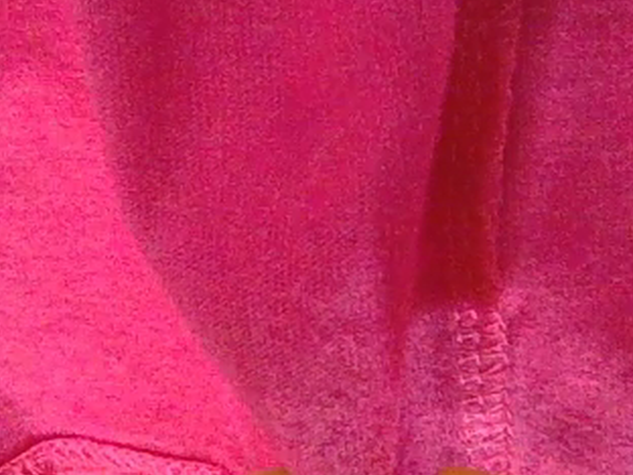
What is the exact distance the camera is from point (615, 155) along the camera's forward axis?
0.080 meters

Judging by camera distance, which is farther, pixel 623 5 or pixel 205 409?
pixel 205 409

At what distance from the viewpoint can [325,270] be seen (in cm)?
8.2

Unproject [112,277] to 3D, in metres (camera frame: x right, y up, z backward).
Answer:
(-0.027, -0.005, -0.109)

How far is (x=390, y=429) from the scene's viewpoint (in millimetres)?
89

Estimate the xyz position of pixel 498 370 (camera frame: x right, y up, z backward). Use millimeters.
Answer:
(22, -16, -95)

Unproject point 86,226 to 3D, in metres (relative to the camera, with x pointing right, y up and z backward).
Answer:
(-0.030, 0.002, -0.106)

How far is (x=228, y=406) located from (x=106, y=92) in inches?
2.01

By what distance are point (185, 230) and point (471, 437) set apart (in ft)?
0.145

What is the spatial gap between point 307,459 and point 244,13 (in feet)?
0.157

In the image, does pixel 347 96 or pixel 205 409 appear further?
pixel 205 409

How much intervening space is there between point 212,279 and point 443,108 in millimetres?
30

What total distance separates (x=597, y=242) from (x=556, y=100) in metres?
0.017

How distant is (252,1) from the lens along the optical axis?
76 mm

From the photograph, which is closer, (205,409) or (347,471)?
(347,471)

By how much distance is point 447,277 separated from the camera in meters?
0.091

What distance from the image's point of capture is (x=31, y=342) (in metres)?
0.118

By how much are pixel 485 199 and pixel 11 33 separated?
0.060m

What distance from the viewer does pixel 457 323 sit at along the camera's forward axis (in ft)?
0.306

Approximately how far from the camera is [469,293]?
0.091m

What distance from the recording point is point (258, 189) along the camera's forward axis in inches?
3.21
